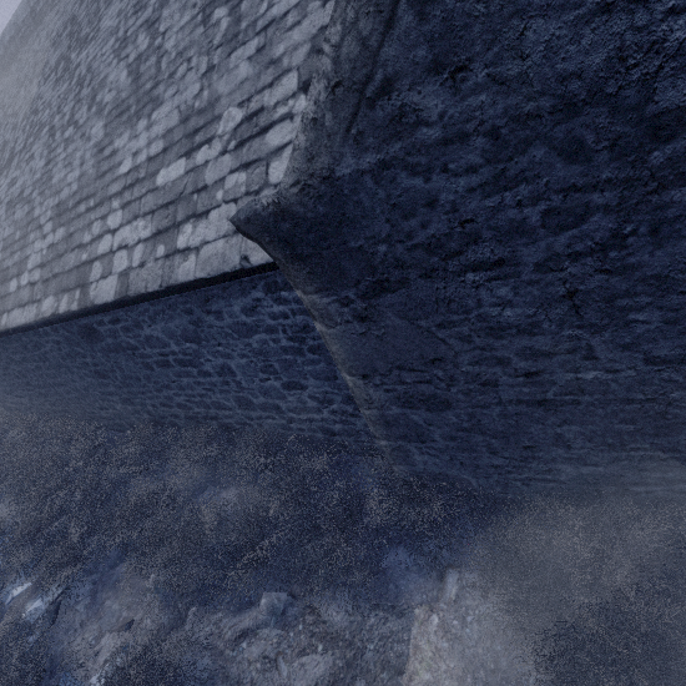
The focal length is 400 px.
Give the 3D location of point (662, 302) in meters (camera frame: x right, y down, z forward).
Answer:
(1.67, -0.22, 2.16)

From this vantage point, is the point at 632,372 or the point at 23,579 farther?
the point at 23,579

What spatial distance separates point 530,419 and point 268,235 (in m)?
2.30

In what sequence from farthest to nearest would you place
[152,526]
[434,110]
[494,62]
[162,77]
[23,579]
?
[23,579] > [152,526] > [162,77] > [434,110] > [494,62]

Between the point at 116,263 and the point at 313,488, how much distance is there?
355 centimetres

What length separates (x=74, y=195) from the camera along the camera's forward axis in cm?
574

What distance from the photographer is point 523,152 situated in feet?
6.30

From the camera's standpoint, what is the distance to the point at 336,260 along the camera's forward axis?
2661 mm

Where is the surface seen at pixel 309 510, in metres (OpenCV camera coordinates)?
(-0.35, 1.73, 4.20)

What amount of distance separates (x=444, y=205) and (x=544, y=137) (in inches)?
21.2

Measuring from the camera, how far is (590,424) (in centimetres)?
284

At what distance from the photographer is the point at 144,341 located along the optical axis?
17.4ft

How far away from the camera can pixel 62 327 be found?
611 cm

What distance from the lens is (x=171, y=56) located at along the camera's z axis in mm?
4601

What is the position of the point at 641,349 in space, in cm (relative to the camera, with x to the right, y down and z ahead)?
(170, 3, 237)

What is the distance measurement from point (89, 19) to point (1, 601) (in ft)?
30.9

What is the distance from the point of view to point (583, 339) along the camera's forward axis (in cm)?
245

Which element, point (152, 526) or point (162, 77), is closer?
point (162, 77)

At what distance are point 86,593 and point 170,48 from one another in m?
6.84

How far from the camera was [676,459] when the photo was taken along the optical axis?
2.79 metres

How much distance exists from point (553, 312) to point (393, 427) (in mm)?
1715

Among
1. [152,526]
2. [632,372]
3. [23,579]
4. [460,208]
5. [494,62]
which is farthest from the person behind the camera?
[23,579]

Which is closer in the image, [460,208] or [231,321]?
[460,208]
